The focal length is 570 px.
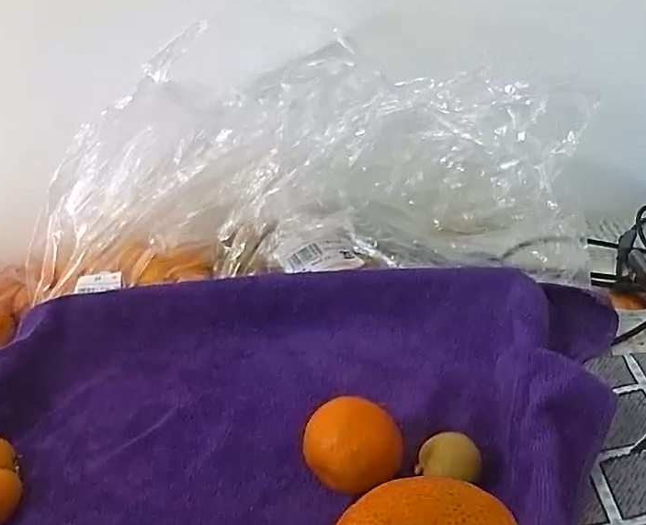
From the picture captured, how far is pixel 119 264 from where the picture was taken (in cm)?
42.6

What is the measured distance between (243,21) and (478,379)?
0.338 m

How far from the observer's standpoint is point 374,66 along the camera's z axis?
0.431 m

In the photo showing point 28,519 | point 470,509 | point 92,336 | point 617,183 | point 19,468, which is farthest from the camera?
point 617,183

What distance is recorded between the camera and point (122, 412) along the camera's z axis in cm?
31.3

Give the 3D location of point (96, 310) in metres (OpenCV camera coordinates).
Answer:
(-0.163, 0.026, 0.383)

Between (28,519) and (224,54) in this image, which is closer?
(28,519)

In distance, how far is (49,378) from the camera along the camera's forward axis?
0.352 metres

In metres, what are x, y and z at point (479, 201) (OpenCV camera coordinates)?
(0.111, -0.047, 0.403)

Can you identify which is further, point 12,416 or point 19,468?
point 12,416

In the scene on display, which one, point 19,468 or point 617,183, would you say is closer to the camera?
point 19,468

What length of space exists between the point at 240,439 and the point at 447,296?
0.457ft

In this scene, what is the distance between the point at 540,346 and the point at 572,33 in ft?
0.998

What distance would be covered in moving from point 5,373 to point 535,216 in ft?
1.247

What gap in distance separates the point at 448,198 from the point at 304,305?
0.459ft

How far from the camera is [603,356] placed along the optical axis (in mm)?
277

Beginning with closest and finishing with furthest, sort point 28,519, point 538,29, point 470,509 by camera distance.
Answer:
1. point 470,509
2. point 28,519
3. point 538,29

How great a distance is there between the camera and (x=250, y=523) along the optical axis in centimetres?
22.5

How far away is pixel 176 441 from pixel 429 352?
5.71 inches

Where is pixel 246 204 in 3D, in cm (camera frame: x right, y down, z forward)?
(-6.0, -4.6, 44.0)

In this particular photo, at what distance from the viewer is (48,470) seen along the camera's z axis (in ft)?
0.919

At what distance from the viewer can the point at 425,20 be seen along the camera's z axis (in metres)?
0.425

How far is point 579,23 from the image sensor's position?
41.0cm
